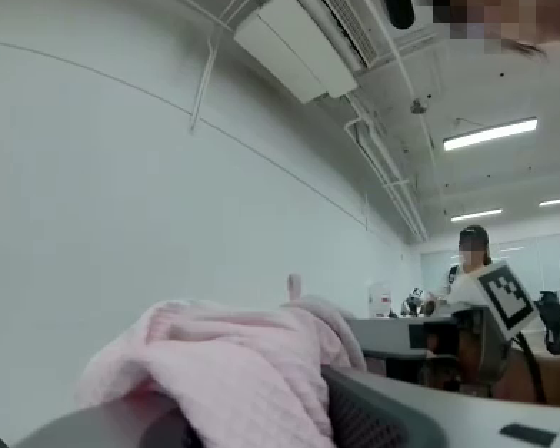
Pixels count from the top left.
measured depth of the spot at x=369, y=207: 10 feet
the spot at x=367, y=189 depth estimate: 10 feet
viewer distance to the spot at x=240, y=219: 4 feet
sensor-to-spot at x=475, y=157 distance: 9 feet
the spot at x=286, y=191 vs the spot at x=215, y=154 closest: the spot at x=215, y=154
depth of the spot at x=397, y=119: 9 feet
